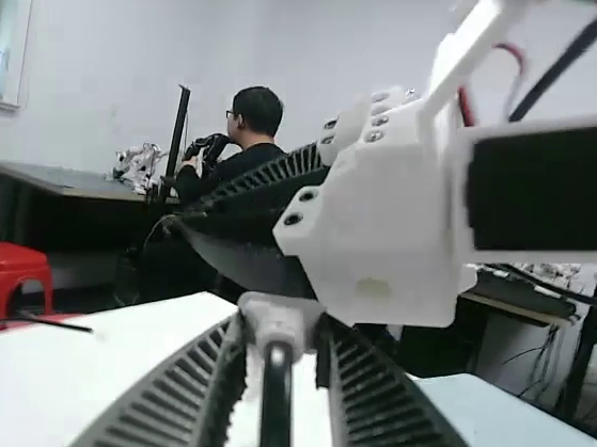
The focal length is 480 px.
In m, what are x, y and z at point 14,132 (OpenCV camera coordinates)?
(-1.252, -0.400, 2.112)

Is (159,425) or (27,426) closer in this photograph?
(159,425)

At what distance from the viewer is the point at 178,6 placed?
260.3 centimetres

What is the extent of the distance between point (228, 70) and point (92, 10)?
82.0 cm

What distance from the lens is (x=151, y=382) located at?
0.094 metres

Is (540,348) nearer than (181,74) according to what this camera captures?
Yes

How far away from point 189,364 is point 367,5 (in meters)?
2.818

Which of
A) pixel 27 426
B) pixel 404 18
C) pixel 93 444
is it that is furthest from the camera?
pixel 404 18

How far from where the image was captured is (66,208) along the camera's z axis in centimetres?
221.9

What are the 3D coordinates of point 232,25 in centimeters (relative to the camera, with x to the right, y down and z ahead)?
(-38.9, -116.4, 285.0)

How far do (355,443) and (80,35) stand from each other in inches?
101.18

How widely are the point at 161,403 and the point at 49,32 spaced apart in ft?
8.156

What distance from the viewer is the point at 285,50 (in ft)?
9.319

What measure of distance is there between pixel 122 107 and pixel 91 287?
36.78 inches

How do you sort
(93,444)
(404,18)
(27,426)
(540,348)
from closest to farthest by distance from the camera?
1. (93,444)
2. (27,426)
3. (540,348)
4. (404,18)

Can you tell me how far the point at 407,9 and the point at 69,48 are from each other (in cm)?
166.1

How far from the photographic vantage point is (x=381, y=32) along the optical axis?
2.579 m

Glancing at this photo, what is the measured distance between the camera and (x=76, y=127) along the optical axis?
2315mm

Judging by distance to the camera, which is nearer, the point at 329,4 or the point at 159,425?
the point at 159,425

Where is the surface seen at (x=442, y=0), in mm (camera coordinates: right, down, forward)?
(706, -1093, 2414)

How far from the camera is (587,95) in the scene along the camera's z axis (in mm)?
1922

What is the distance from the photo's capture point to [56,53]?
7.165 feet

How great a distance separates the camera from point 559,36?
1.983 m
